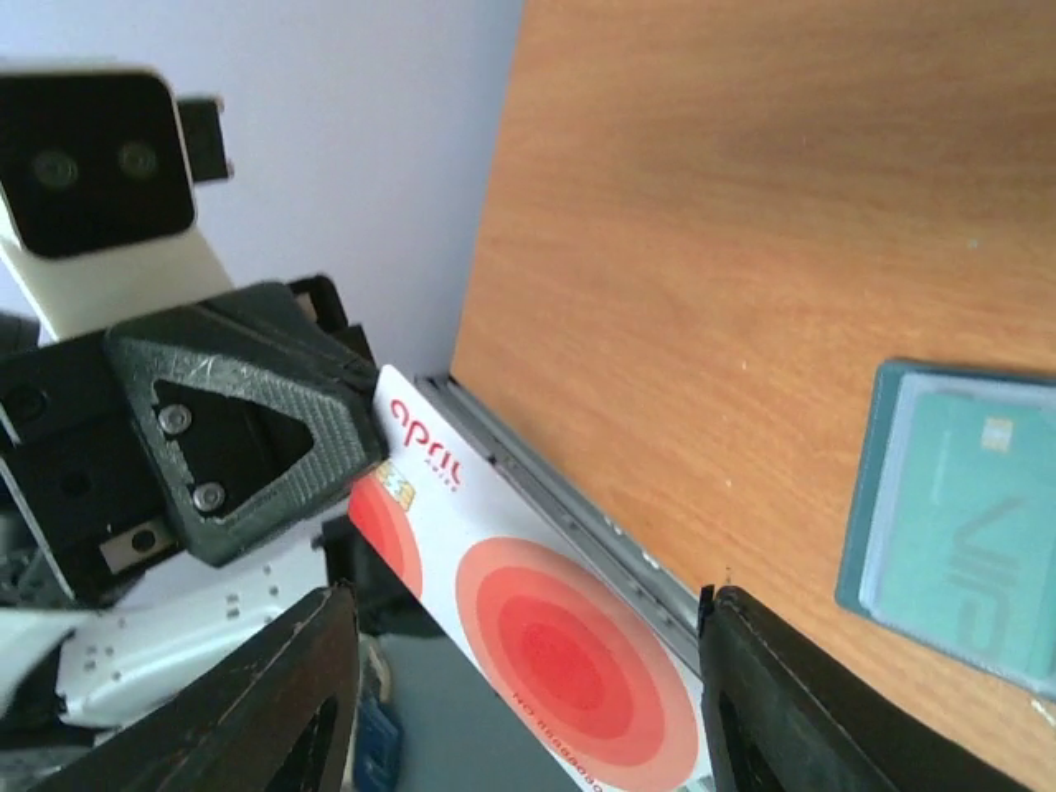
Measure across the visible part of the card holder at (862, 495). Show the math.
Actual span ≈ 10.0 cm
Opposite edges: (945, 651), (976, 369)
Apparent span = sqrt((976 - 945)^2 + (651 - 369)^2) = 284 px
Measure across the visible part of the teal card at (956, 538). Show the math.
Actual span ≈ 10.1 cm
Opposite edges: (944, 652), (974, 368)
Apparent span = sqrt((974 - 944)^2 + (652 - 368)^2) = 286 px
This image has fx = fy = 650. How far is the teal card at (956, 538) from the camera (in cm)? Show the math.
Distance = focal length * actual span / apparent span = 650 * 10.1 / 286 = 23.0 cm
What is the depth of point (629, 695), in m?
0.108
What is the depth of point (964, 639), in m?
0.219
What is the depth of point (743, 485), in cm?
32.7
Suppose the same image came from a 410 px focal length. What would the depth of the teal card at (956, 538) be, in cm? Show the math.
Distance = focal length * actual span / apparent span = 410 * 10.1 / 286 = 14.5 cm
